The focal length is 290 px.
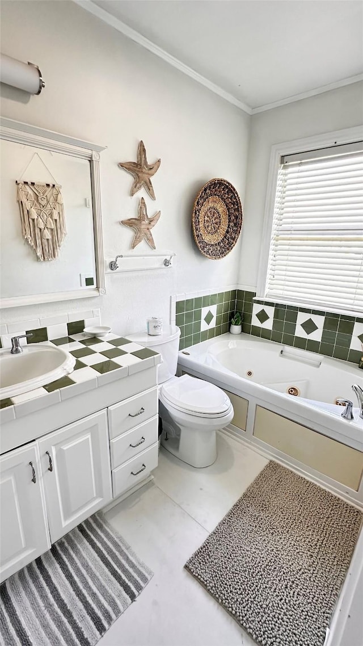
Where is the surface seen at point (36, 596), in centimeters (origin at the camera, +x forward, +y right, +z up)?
(120, -61, -114)

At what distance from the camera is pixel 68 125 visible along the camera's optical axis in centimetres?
144

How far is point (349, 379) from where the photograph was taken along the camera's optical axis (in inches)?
85.8

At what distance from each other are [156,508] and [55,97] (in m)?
2.18

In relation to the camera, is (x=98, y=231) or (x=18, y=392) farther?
(x=98, y=231)

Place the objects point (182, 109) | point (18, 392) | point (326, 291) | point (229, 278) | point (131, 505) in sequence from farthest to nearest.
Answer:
1. point (229, 278)
2. point (326, 291)
3. point (182, 109)
4. point (131, 505)
5. point (18, 392)

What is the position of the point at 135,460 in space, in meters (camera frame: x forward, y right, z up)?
(1.56, -0.25, -0.75)

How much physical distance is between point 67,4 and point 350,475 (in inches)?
112

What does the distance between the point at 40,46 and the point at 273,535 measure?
8.56 ft

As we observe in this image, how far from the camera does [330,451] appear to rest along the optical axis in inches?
68.1

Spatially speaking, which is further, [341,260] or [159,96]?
[341,260]

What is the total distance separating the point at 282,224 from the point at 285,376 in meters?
1.34

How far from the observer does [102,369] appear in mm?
1296

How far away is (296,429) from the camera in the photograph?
1857mm

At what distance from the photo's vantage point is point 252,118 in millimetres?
2504

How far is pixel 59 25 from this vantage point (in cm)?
133

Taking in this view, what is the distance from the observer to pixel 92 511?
139 cm

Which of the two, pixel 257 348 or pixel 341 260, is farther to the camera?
pixel 257 348

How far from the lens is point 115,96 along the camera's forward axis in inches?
62.8

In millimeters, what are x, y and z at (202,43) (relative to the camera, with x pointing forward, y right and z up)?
(1667, 120, 1622)

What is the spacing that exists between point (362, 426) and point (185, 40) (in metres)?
2.41

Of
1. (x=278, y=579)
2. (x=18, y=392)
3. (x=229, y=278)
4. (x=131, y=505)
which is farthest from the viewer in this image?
(x=229, y=278)

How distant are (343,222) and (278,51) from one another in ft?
3.90
